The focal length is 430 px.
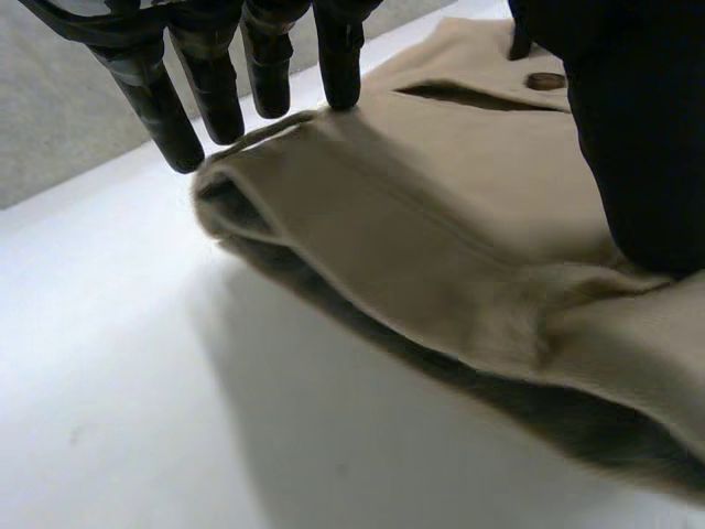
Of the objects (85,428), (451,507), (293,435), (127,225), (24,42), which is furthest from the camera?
(24,42)

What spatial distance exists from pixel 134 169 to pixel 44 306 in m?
0.266

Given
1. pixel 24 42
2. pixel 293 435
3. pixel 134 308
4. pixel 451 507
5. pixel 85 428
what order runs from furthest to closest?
pixel 24 42 > pixel 134 308 > pixel 85 428 > pixel 293 435 > pixel 451 507

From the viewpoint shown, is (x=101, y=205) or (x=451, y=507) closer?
(x=451, y=507)

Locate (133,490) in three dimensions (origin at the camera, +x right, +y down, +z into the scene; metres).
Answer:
(-0.071, 0.072, 0.138)

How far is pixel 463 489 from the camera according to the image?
0.114m

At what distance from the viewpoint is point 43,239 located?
381mm

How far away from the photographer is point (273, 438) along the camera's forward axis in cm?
14.0

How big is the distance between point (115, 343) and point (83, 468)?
6.9cm

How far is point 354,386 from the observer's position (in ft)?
0.488

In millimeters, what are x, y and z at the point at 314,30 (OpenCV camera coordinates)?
(-60, -364, 657)

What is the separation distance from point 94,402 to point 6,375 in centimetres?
7.7

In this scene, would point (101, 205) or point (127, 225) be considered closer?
point (127, 225)

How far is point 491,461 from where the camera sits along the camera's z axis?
0.390 ft

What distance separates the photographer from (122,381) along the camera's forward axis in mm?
182

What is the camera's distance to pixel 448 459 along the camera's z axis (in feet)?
0.399

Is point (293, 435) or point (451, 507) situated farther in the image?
point (293, 435)

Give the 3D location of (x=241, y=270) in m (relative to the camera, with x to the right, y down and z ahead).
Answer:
(-0.058, 0.001, 0.225)

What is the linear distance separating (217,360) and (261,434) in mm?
45

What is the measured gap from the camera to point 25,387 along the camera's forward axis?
20.0 cm

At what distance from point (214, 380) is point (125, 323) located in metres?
0.083

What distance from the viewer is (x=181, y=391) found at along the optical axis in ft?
0.549
